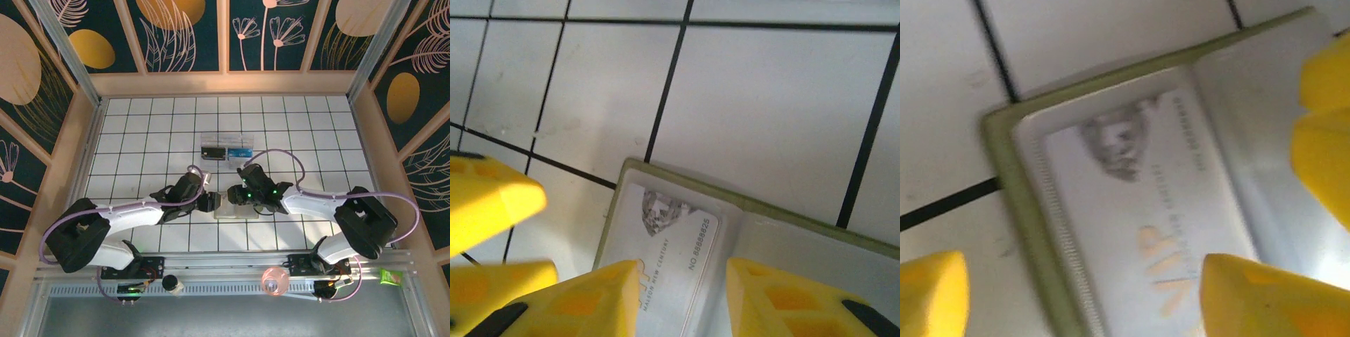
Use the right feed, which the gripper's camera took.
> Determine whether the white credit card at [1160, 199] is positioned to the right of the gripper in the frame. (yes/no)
Yes
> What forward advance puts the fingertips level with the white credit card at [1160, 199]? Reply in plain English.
Only counting the approach direction, the white credit card at [1160, 199] is forward of the fingertip plane by 1.8 inches.
